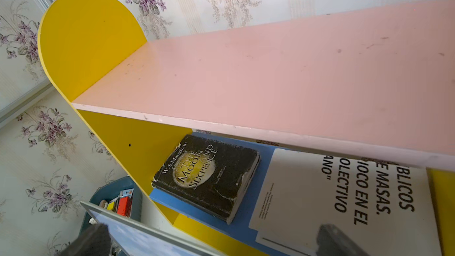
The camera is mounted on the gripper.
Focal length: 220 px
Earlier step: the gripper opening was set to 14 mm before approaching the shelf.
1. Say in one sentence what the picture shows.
The picture shows a dark book and a white printed item lying under the pink board of a yellow-sided shelf.
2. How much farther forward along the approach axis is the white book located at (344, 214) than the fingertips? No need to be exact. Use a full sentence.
Measured along the approach axis, the fingertips are short of the white book located at (344, 214) by 16 cm.
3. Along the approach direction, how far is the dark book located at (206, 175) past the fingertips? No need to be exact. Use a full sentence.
The remaining forward travel before the fingers are even with the dark book located at (206, 175) is 31 cm.
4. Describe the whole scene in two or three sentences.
A shelf unit with a pink board and yellow side panels stands against a wall with floral wallpaper. Under the pink board, a worn dark book lies on a blue surface beside a white item printed with large dark text. A teal container holding colourful items is visible at the lower left.
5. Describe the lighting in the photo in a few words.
Soft, fairly even light, dimmer under the shelf.
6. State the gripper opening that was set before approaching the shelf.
14 mm
